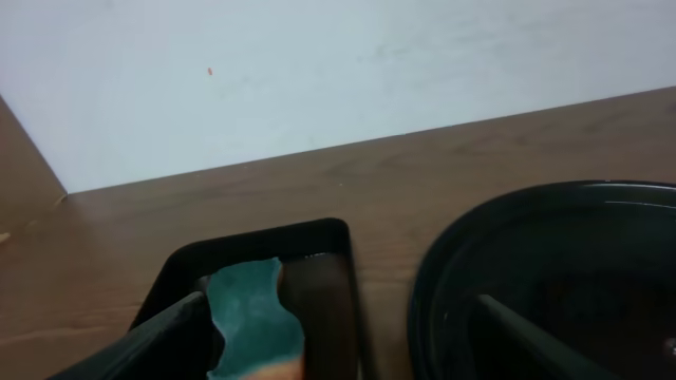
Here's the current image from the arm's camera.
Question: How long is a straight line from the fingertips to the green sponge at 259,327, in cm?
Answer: Approximately 20 centimetres.

